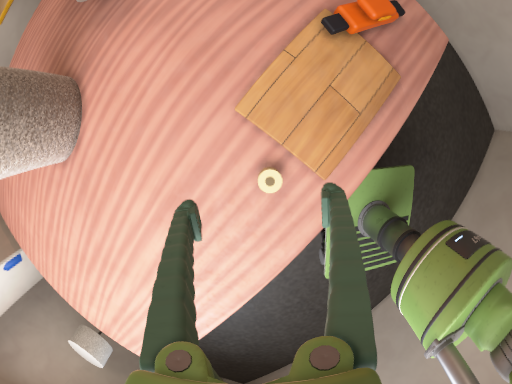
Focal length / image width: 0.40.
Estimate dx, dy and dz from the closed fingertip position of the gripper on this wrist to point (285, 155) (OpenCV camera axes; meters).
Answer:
(0.084, -0.128, 0.365)

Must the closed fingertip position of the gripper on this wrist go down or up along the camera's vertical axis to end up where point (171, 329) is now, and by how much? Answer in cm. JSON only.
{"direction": "down", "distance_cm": 3.6}

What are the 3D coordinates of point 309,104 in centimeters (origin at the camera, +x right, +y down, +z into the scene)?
(15.5, -25.4, 53.8)

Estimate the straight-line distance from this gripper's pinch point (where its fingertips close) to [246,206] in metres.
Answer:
0.41

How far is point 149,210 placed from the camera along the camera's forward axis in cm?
65.7

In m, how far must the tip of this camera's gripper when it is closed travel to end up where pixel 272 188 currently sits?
0.35

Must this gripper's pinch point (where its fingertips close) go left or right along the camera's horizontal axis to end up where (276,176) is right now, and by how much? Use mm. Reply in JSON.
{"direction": "right", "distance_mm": 54}

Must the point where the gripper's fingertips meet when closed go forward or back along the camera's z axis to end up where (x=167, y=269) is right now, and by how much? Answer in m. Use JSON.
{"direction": "back", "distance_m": 0.128}

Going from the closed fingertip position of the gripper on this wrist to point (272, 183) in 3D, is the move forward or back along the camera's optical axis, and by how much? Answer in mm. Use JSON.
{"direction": "forward", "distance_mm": 340}

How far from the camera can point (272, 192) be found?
0.58 m

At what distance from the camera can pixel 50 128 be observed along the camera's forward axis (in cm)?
41.6

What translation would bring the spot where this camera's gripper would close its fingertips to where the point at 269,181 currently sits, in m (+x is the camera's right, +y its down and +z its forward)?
(0.034, -0.048, 0.338)

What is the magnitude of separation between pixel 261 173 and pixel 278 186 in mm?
62

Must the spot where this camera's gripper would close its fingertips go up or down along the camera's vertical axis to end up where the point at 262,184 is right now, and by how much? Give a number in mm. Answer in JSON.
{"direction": "up", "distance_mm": 39}

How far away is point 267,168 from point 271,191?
0.222 feet

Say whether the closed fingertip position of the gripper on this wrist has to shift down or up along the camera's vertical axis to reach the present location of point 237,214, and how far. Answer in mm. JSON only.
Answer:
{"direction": "down", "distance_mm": 55}

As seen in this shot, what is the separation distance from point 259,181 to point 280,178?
0.197 ft

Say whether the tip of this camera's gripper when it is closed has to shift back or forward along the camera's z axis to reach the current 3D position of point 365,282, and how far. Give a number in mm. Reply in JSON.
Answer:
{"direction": "back", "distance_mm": 158}

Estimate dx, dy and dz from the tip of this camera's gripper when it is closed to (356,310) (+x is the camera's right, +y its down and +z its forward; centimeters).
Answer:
(3.4, 2.7, -17.2)

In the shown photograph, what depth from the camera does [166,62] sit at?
1.705ft
